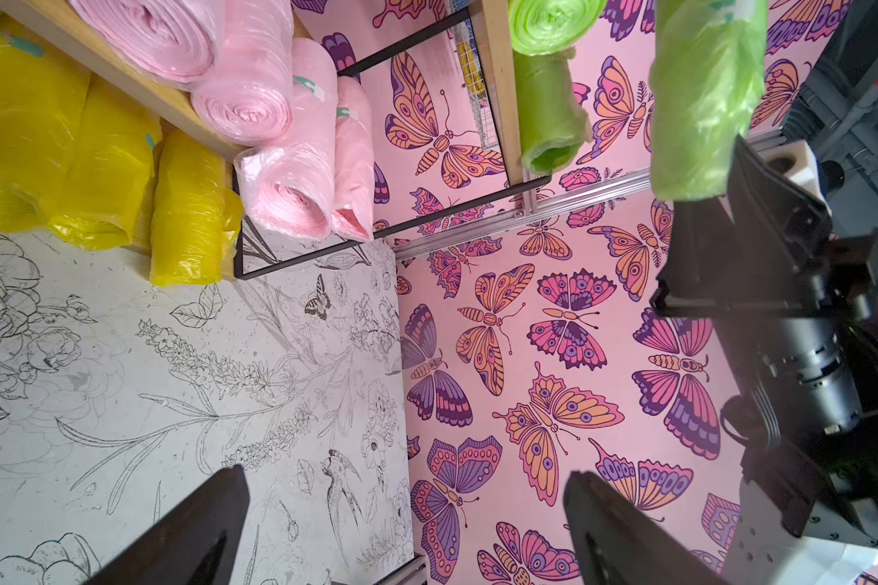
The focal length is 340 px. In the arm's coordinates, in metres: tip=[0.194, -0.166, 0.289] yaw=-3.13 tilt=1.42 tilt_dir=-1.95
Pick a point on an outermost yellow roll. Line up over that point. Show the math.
Outermost yellow roll: pixel (190, 203)
Spot straight below the gripper: left of the image
Error right in the image: about 0.004 m
Error up in the image: about 0.245 m
Image right, in the arm's axes = (cos(yaw), sin(yaw)) = (cos(-3.13), sin(-3.13)) = (-1.000, -0.012)
Image up, in the arm's axes = (-sin(yaw), cos(yaw)) = (0.012, -1.000)
Move = error right * image right + error up * image up = 0.004 * (-1.000, -0.012) + 0.245 * (0.012, -1.000) = (-0.001, -0.245) m
New position = tip + move = (0.194, -0.166) + (-0.001, -0.245) = (0.193, -0.411) m
Distance to move = sqrt((-0.001)^2 + (-0.245)^2) = 0.245 m
Already lined up (within 0.02 m)? 0.245 >= 0.02, so no
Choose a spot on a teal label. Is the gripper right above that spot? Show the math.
Teal label: pixel (18, 43)
Spot straight below the gripper: left of the image
Error right in the image: about -0.128 m (measured parallel to the ground, though from here the point appears right of the landing spot)
Error up in the image: about 0.242 m
Image right, in the arm's axes = (cos(yaw), sin(yaw)) = (cos(-3.13), sin(-3.13)) = (-1.000, -0.012)
Image up, in the arm's axes = (-sin(yaw), cos(yaw)) = (0.012, -1.000)
Move = error right * image right + error up * image up = -0.128 * (-1.000, -0.012) + 0.242 * (0.012, -1.000) = (0.131, -0.240) m
New position = tip + move = (0.194, -0.166) + (0.131, -0.240) = (0.325, -0.406) m
Distance to move = sqrt(0.131^2 + (-0.240)^2) = 0.273 m
Lined up (within 0.02 m)? 0.273 >= 0.02, so no
